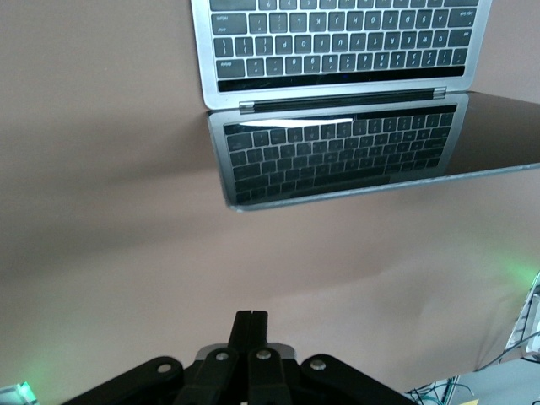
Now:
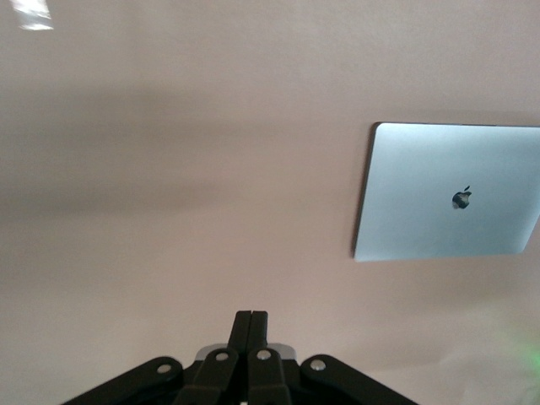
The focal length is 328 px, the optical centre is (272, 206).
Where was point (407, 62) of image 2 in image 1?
out of view
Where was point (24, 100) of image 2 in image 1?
out of view
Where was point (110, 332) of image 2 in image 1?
out of view
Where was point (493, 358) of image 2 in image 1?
[452, 263]
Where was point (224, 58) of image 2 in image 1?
out of view
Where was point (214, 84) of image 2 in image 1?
out of view
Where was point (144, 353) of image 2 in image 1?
out of view
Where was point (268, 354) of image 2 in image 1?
on the gripper
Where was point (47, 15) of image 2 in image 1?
out of view
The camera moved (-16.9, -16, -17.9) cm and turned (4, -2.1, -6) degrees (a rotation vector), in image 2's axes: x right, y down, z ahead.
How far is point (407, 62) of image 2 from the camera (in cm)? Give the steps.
Match in image 1: out of view, so can't triangulate
Estimated depth ≈ 40.0 cm
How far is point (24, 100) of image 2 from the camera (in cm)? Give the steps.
Match in image 1: out of view, so can't triangulate
Estimated depth ≈ 35.4 cm
